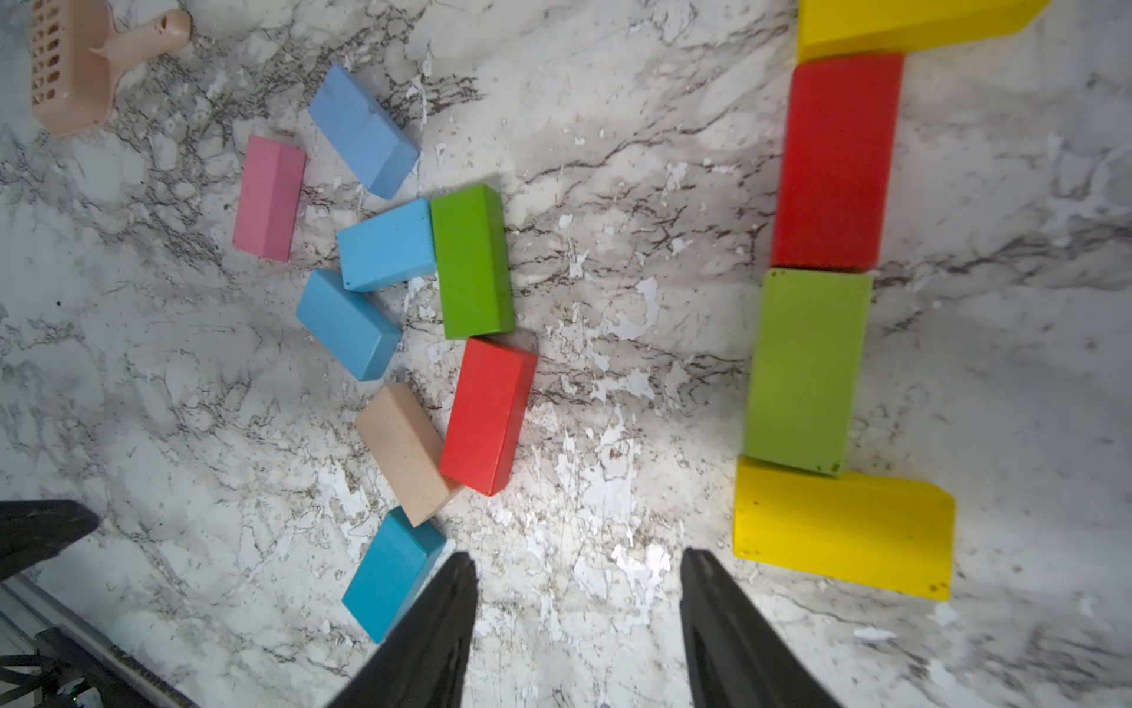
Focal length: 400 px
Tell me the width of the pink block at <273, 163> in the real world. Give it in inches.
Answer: About 1.3 inches.
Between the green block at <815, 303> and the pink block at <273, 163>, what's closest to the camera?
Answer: The nearer one is the green block.
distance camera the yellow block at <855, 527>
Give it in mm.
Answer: About 126 millimetres.
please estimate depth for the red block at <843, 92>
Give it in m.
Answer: Roughly 0.125 metres from the viewpoint.
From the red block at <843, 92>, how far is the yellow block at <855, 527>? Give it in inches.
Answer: Roughly 5.1 inches.
